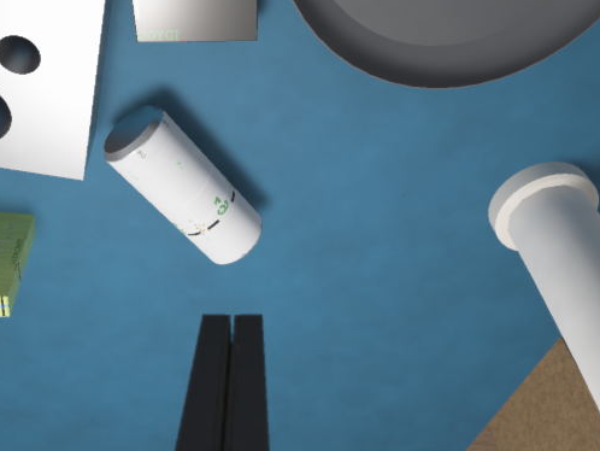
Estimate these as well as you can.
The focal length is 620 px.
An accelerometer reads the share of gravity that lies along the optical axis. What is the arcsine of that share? 47°
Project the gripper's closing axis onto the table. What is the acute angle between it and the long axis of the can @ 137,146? 57°
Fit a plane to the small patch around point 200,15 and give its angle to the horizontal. 0°
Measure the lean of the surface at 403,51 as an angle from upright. 57°
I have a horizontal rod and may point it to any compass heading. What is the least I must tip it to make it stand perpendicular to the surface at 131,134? 1°
